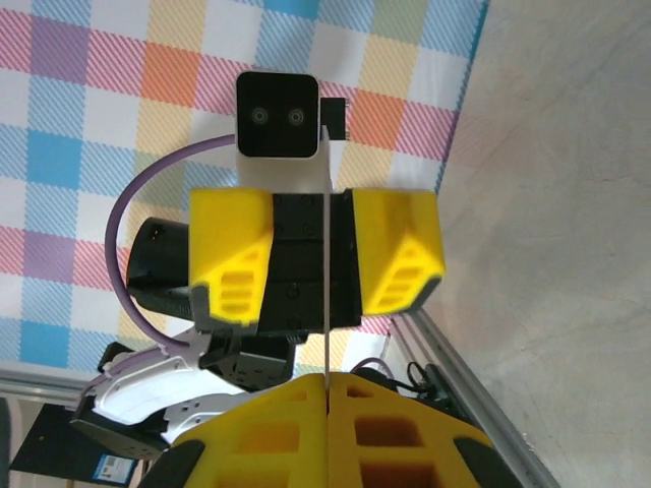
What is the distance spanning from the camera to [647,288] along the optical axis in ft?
0.85

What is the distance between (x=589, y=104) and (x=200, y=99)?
54.9cm

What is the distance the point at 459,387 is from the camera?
464mm

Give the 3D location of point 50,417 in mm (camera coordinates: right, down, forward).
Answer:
(-533, 339, 780)

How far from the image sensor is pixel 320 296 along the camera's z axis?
19.3 cm

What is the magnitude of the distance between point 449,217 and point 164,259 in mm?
449

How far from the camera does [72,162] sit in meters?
0.67

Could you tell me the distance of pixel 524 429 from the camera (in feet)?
1.14

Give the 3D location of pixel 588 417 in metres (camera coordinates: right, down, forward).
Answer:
(0.192, 0.124, 0.284)

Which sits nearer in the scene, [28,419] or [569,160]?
[569,160]

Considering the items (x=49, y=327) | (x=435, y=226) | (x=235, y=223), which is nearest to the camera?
(x=235, y=223)

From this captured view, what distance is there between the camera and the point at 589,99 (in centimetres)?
34.2

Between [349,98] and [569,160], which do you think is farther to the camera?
[349,98]

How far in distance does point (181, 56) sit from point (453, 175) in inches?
18.60

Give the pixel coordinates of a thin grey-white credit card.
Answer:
[328,254]

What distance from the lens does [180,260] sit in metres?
0.25

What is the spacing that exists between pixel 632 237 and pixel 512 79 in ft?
0.93

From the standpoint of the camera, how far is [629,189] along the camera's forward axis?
0.29 meters
